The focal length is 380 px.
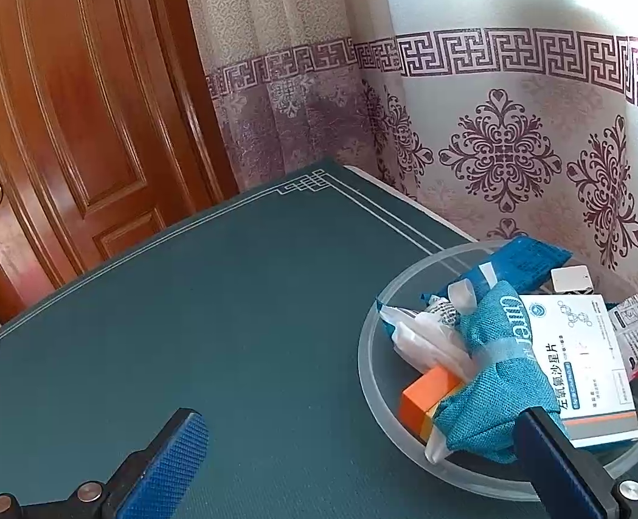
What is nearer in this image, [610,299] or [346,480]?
[346,480]

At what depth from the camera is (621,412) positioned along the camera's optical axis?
5.45 inches

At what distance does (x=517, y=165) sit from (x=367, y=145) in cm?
29.7

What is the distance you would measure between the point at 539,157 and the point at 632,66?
19.2 cm

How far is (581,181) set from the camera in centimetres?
29.5

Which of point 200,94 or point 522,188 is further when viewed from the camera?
point 200,94

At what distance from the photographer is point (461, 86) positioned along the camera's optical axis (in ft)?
1.110

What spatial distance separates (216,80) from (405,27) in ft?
1.178

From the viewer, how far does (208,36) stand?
1.606 ft

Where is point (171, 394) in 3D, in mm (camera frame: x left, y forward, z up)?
(131, 294, -113)

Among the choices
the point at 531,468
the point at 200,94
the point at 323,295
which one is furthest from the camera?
the point at 200,94

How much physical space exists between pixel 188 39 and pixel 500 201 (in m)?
0.796

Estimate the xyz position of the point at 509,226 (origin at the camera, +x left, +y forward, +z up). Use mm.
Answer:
(-231, 414, 45)

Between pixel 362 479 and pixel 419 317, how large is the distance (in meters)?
0.112

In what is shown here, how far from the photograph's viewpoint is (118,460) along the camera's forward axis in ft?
0.802

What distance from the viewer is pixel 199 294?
1.329 feet

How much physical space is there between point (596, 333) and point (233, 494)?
0.254 meters

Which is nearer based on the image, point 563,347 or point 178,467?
point 178,467

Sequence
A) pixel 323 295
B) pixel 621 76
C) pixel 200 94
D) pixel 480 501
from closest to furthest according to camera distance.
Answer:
pixel 480 501 < pixel 621 76 < pixel 323 295 < pixel 200 94

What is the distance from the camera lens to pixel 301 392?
26.7cm

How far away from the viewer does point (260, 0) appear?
461 millimetres

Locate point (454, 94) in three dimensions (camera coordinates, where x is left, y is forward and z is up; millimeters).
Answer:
(-135, 346, 176)

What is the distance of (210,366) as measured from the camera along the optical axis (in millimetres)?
311
